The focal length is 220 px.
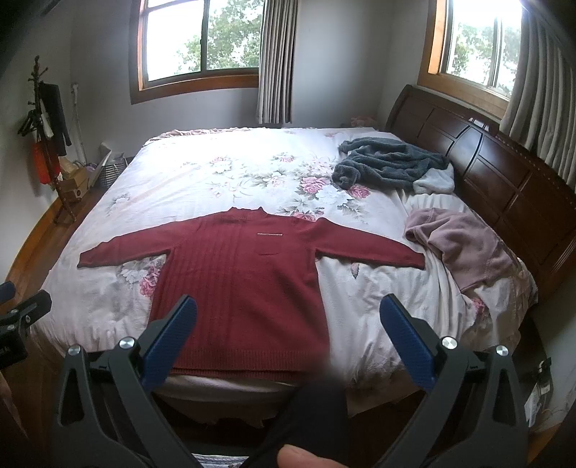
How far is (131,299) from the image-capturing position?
1.645 feet

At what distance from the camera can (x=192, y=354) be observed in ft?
1.409

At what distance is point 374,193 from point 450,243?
43.6cm

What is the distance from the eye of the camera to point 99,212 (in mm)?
781

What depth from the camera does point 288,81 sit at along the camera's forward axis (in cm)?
163.8

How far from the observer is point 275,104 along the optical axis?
1782mm

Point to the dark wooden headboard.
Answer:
(504,173)

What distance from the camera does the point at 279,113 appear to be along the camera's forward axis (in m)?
1.853

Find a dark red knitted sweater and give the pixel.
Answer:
(245, 281)

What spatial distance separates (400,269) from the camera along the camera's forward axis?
0.654 metres

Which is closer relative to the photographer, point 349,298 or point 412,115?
point 349,298

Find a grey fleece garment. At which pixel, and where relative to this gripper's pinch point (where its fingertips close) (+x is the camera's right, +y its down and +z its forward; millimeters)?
[389, 162], offset (513, -414, 874)

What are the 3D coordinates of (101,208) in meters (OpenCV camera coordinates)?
(-0.937, -0.137, 0.802)

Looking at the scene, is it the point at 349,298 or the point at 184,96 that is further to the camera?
the point at 184,96

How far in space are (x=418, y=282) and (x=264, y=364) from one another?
525 mm

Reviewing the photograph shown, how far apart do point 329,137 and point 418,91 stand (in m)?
0.894

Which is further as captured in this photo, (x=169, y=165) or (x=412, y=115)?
(x=412, y=115)

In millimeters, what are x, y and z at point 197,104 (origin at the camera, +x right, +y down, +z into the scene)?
(-912, -1319, 1798)

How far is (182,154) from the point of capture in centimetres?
120.8

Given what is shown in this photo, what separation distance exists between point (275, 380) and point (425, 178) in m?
1.083
